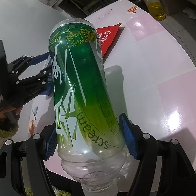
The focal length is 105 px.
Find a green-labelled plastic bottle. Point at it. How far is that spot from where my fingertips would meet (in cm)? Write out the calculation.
Where the fingertips would meet: at (91, 118), depth ≈ 12.9 cm
Green-labelled plastic bottle: at (80, 83), depth ≈ 9.0 cm
Ahead = object depth − fingertip depth = 9.0 − 12.9 = -3.9 cm
Right of the fingertips ≈ -1.0 cm
Down from the fingertips ≈ -4.2 cm
Total distance = √(ahead² + right² + down²) = √((-3.9)² + (-1.0)² + (-4.2)²) = 5.8 cm
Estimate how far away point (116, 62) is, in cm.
19.8
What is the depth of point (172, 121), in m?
0.094
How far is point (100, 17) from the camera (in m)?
0.352
